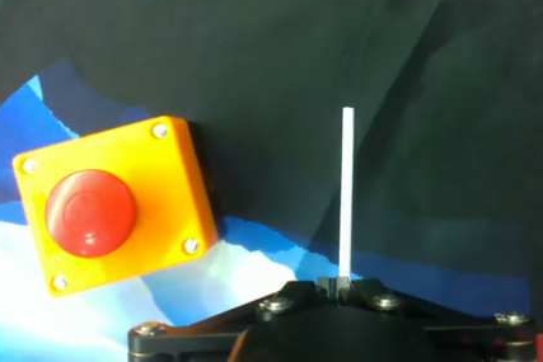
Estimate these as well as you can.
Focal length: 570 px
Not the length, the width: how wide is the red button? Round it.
4 cm
